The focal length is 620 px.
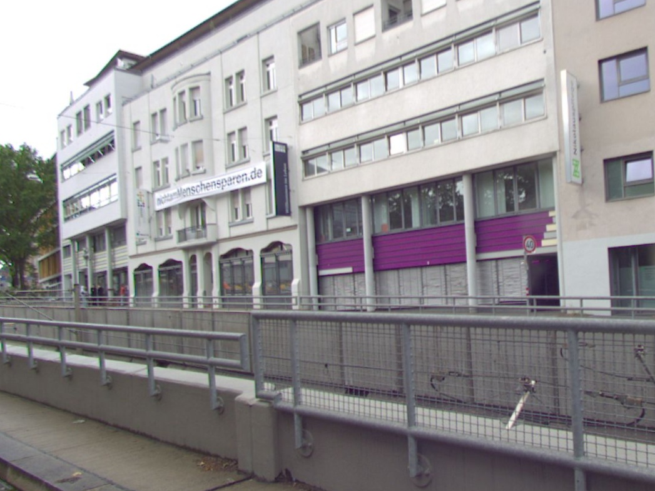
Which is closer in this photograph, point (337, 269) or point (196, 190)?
point (337, 269)

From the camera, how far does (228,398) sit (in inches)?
765

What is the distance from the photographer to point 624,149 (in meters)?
21.7

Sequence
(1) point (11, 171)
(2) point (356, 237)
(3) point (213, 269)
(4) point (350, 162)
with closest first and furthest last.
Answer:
(2) point (356, 237)
(4) point (350, 162)
(3) point (213, 269)
(1) point (11, 171)

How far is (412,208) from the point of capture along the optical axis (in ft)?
101

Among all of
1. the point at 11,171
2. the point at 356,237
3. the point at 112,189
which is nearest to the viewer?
the point at 356,237

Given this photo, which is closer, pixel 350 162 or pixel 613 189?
pixel 613 189

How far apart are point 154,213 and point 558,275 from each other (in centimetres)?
3081

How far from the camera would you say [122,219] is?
50.7m

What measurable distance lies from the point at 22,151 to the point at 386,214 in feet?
198

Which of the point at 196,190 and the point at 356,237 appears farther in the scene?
the point at 196,190

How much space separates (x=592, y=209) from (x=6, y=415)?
2045 cm

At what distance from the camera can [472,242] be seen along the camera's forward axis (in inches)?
1060

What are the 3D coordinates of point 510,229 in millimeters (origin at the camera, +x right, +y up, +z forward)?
(7808, 664, 25973)

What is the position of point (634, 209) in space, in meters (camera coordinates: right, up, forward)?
(11.00, 1.31, 21.33)

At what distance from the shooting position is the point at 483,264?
27.0 metres

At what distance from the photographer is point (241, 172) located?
3877 cm

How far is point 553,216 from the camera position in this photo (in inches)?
962

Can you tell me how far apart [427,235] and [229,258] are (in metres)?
16.4

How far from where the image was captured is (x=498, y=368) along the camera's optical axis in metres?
12.1

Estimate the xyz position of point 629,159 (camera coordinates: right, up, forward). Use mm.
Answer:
(11013, 3078, 21769)

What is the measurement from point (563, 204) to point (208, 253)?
2520 cm

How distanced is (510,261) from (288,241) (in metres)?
14.1
